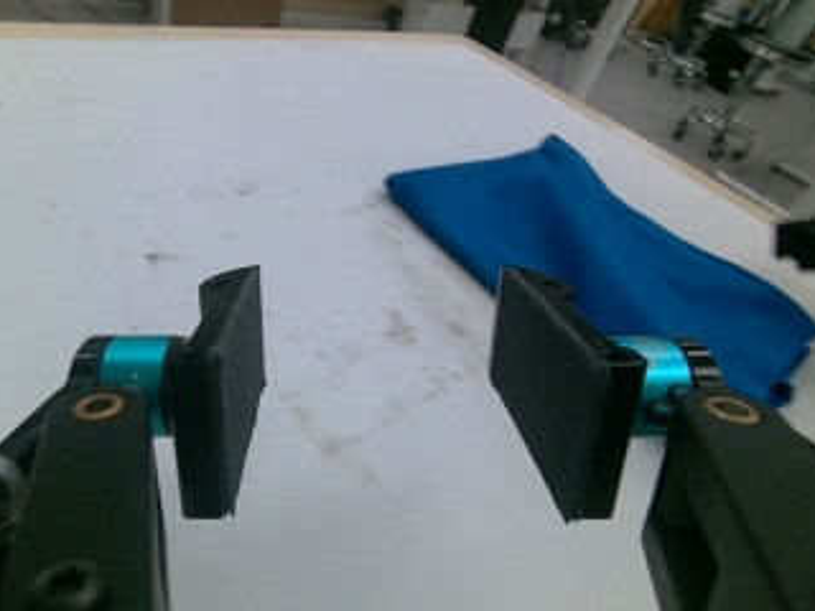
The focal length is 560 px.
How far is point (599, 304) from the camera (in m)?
0.308
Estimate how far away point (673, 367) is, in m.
0.080
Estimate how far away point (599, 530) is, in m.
0.203
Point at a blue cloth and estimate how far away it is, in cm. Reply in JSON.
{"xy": [523, 210], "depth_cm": 35.6}
